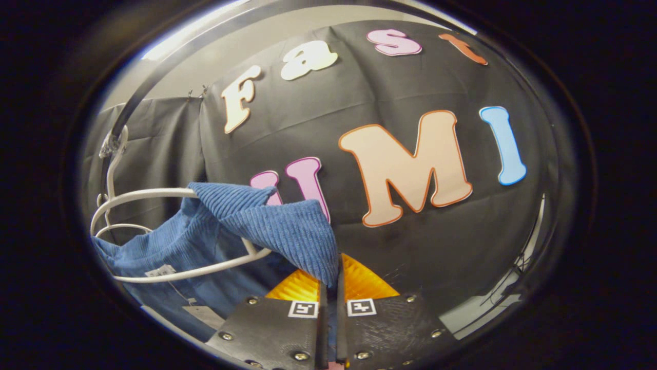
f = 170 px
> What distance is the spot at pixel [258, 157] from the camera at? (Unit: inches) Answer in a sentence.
The spot at pixel [258, 157] has a depth from the camera of 21.9 inches.
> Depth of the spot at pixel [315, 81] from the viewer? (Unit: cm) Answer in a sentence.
The spot at pixel [315, 81] appears at a camera distance of 45.9 centimetres.
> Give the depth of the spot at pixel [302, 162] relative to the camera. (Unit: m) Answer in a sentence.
The range from the camera to the spot at pixel [302, 162] is 0.486 metres.
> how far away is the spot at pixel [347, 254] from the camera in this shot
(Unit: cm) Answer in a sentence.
From where the picture was taken, the spot at pixel [347, 254] is about 50.0 centimetres away.
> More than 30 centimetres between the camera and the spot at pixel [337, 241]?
yep
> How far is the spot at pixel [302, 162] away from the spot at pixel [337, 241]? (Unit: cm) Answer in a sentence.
The vector from the spot at pixel [302, 162] to the spot at pixel [337, 241] has a length of 30.3 centimetres.
